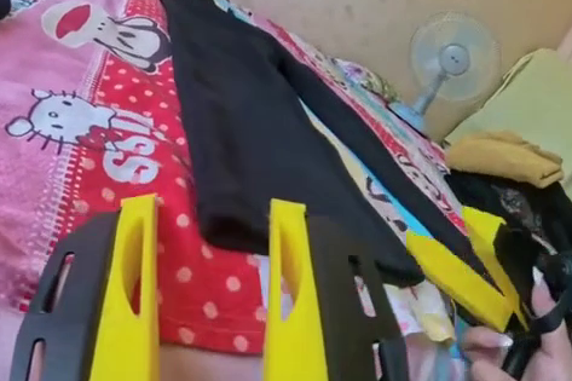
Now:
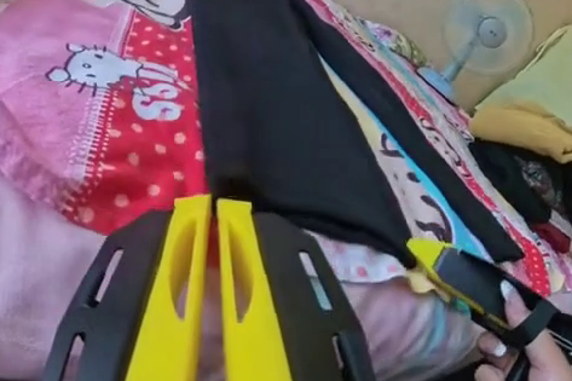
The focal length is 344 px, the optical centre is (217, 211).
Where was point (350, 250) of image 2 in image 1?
hidden
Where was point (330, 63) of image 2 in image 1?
[308, 103]
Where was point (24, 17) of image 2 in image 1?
out of view
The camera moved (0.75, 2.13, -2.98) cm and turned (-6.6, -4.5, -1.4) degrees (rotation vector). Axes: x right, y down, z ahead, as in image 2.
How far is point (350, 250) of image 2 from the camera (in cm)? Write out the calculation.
In image 1: hidden, so can't triangulate
Depth by eye ≈ 23.2 cm
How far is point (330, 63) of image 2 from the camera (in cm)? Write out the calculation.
In image 1: (308, 103)
Lens distortion: too large to triangulate
Depth by eye ≈ 68.2 cm
